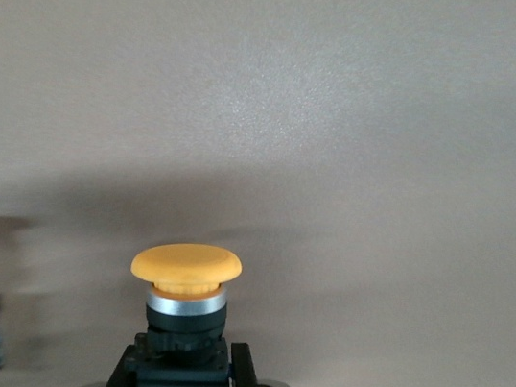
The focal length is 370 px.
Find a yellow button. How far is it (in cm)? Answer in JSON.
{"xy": [180, 269], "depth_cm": 12.6}
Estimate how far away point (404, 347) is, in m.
0.18
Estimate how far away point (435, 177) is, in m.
0.17
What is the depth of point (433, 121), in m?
0.16
